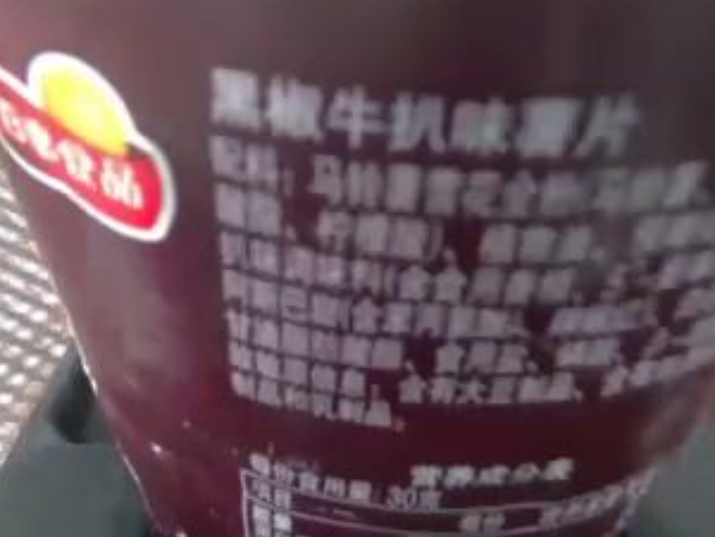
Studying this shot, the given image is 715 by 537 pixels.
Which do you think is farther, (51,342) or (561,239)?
(51,342)

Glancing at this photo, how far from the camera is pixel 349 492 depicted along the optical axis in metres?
0.06

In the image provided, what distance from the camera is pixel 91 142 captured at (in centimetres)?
4.3

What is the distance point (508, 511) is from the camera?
64 millimetres

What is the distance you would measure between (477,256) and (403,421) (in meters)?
0.02

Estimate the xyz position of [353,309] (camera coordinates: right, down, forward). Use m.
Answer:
(0.000, 0.002, 0.047)

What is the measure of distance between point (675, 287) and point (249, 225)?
1.00 inches

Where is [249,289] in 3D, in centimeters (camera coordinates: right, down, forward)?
(-0.7, 0.1, 4.7)

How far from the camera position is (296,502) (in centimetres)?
6.3

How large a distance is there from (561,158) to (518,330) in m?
0.01

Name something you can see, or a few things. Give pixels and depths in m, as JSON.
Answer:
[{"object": "held can", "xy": [420, 242], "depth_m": 0.043}]

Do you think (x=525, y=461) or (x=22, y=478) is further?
(x=22, y=478)

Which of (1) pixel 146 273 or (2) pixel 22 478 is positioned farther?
(2) pixel 22 478

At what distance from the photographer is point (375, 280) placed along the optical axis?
45 millimetres

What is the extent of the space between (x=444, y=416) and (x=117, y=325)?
2.4 cm

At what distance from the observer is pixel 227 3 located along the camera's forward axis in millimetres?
35

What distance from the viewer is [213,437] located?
0.198 ft

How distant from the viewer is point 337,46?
0.04 meters
